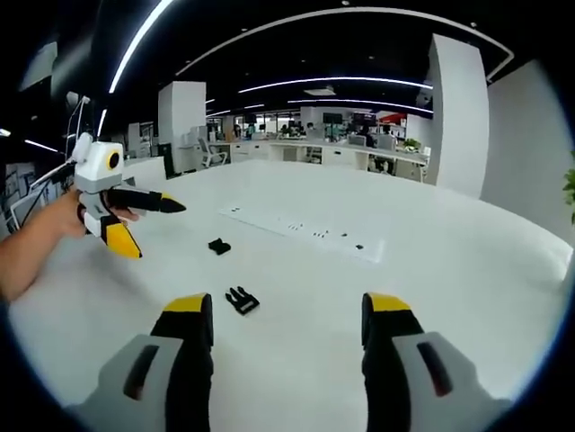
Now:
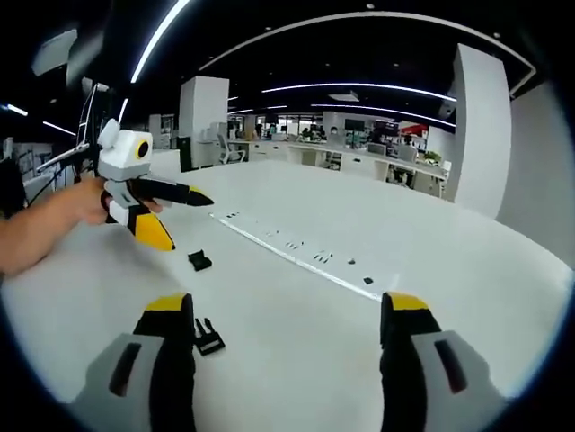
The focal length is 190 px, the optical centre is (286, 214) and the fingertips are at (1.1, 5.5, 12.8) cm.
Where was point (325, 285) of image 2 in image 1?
[325, 259]
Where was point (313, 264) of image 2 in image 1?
[312, 240]
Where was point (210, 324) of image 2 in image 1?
[243, 290]
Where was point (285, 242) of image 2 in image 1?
[287, 225]
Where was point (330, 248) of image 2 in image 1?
[324, 227]
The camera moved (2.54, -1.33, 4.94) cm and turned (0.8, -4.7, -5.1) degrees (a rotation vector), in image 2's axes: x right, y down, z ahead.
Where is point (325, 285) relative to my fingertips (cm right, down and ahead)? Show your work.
Match in image 1: (325, 259)
Lens distortion: too large to triangulate
Estimated depth: about 17.7 cm
Right of the camera: about 3.9 cm
Down from the camera: about 7.0 cm
From the fingertips = (right, down, depth) - fingertips = (3.9, 7.0, 17.7) - (1.1, 5.5, 12.8) = (2.8, 1.5, 4.9) cm
If I closed now, would that point be between the fingertips? no
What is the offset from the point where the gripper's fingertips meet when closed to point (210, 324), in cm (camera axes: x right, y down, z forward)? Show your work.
Match in image 1: (243, 290)
Lens distortion: too large to triangulate
Estimated depth: about 12.2 cm
Right of the camera: about -5.9 cm
Down from the camera: about 8.6 cm
From the fingertips = (right, down, depth) - fingertips = (-5.9, 8.6, 12.2) - (1.1, 5.5, 12.8) = (-7.0, 3.1, -0.6) cm
If I closed now, would that point be between the fingertips? no
